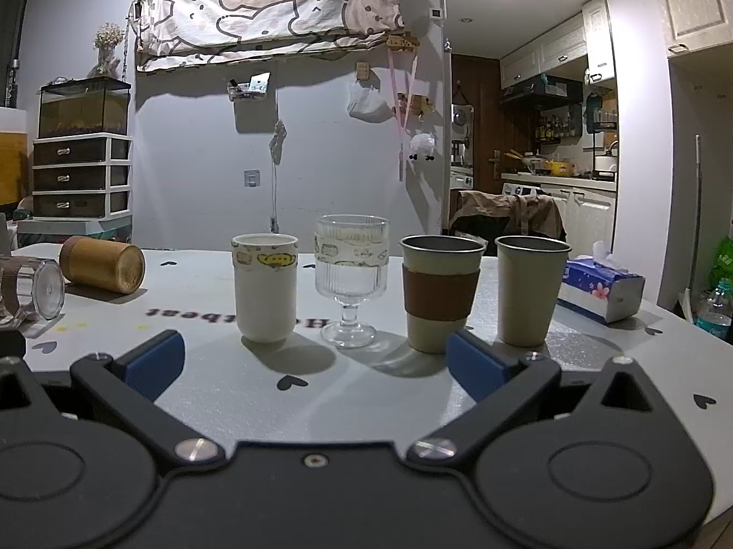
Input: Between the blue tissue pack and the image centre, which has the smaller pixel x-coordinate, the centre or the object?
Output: the centre
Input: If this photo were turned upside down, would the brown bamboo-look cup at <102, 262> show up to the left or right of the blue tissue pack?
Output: right
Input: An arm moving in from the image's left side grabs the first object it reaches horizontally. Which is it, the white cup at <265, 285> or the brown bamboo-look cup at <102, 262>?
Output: the brown bamboo-look cup
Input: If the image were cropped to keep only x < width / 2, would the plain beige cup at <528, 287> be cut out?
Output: yes
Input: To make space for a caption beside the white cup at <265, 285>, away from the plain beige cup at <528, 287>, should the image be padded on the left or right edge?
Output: left
